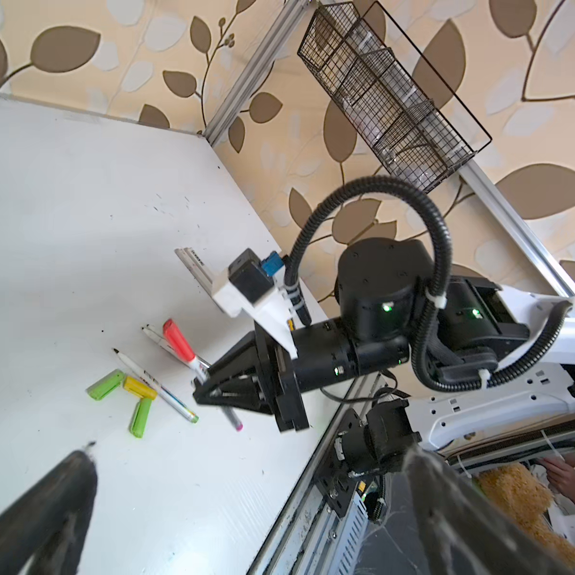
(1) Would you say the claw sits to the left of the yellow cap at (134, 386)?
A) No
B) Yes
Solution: A
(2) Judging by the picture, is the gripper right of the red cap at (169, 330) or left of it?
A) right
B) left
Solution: A
